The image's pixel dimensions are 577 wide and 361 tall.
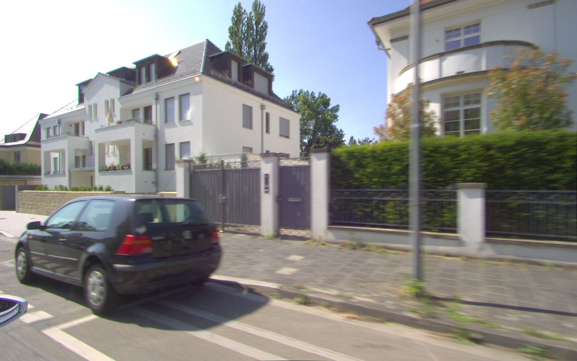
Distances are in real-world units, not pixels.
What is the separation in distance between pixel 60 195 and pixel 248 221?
40.1ft

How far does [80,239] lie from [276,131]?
21.6 metres

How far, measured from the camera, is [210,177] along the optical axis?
9578 millimetres

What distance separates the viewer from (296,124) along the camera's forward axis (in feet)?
90.6

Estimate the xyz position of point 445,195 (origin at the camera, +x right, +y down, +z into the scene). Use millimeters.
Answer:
(3219, 182, 6052)

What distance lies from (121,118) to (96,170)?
4.19m

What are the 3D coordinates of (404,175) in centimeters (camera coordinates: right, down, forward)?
(257, -22, 659)

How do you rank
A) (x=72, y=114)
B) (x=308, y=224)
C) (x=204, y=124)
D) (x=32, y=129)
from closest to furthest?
(x=308, y=224), (x=204, y=124), (x=72, y=114), (x=32, y=129)

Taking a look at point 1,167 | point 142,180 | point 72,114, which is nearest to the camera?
point 142,180

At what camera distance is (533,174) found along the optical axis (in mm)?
5340

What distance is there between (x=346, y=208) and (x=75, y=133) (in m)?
30.3

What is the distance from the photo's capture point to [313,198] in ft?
24.4

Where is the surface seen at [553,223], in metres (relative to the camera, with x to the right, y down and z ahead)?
(4.88, 0.67, 5.44)

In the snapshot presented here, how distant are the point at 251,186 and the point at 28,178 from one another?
33.4 meters

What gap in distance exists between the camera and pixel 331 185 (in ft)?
24.3

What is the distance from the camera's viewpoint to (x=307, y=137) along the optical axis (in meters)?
46.1

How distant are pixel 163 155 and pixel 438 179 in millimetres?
18202

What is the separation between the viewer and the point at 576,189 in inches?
200

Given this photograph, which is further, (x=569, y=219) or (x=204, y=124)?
(x=204, y=124)

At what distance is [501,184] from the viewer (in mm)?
5605

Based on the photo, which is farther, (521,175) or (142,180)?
(142,180)

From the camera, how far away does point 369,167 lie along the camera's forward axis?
6898 mm

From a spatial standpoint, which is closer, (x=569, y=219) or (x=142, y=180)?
(x=569, y=219)
